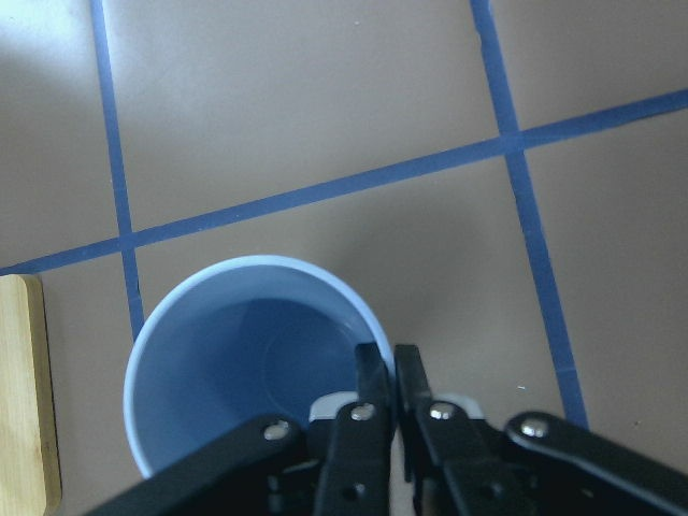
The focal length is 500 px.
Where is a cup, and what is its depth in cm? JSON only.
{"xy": [231, 355], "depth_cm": 21.6}
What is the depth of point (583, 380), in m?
0.243
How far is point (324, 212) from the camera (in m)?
0.283
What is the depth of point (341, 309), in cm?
19.7
